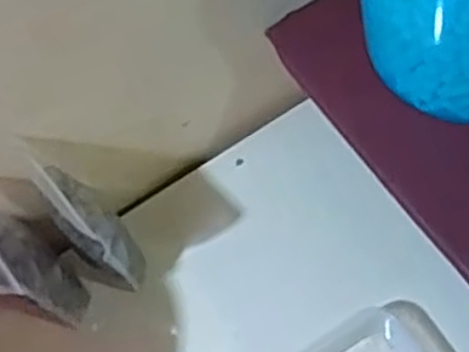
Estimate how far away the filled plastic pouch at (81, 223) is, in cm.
60.2
